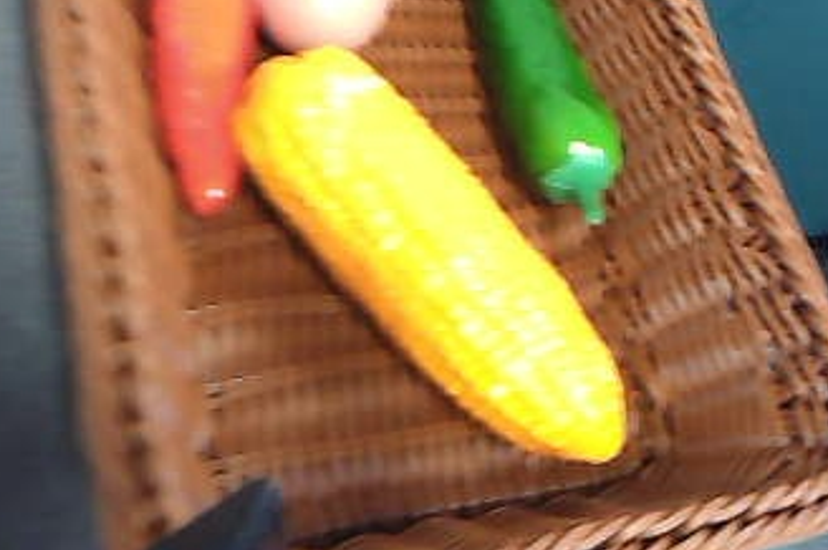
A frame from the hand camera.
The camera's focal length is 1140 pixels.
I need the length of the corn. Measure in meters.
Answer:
approx. 0.141 metres
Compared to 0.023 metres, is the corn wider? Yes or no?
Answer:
yes
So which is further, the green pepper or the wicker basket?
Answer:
the green pepper
